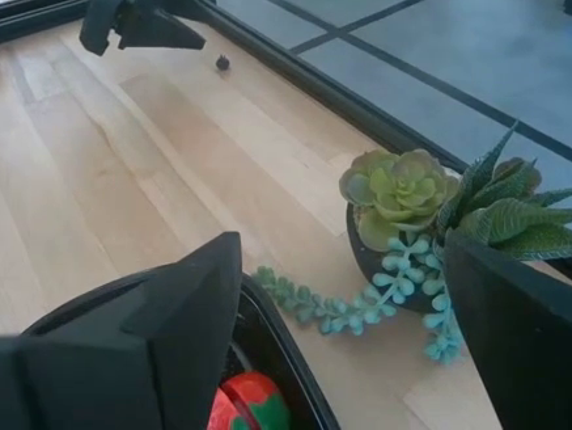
Are the gripper and the potted succulent at (412, 202) aligned to within 3 centimeters? Return a boolean.
=> false
How much does the wrist need to advance for the fingertips to be even with the potted succulent at (412, 202) in centimeters? Digits only.
=> 13
